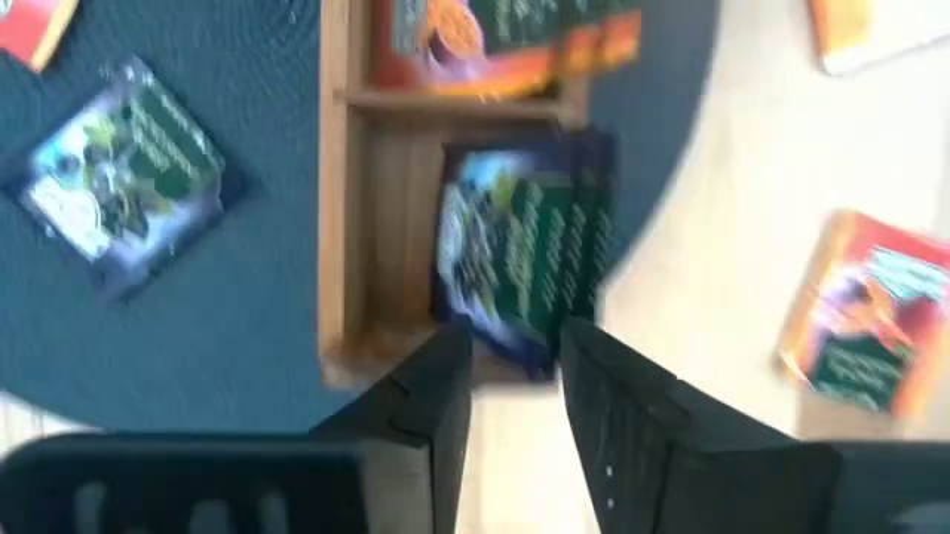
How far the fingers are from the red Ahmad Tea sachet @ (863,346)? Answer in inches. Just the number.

7.3

